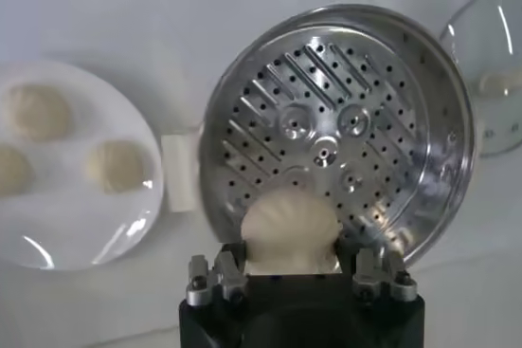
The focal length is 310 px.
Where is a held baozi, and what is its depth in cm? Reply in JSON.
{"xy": [289, 228], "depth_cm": 23.5}
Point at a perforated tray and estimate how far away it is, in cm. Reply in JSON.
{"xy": [359, 161], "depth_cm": 39.4}
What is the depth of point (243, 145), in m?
0.365
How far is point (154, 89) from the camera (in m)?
0.468
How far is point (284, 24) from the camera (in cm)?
26.7
